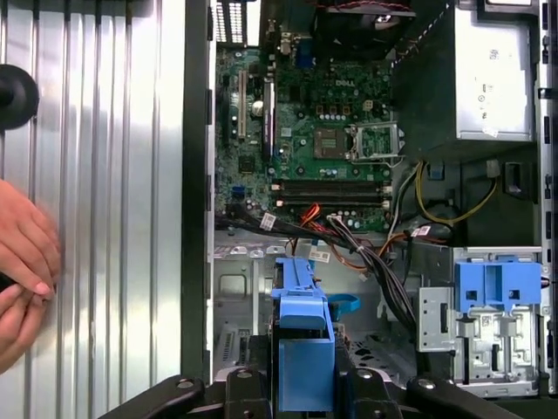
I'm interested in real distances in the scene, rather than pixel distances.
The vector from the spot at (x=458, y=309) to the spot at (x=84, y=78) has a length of 52 cm.
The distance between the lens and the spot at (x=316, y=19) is 37 cm.
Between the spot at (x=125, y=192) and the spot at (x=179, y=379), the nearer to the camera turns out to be the spot at (x=179, y=379).
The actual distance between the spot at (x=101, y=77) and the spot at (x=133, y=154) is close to 11 cm.
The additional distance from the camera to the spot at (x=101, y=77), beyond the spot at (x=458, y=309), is 14 cm.
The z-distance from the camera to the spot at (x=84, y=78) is 46 cm.
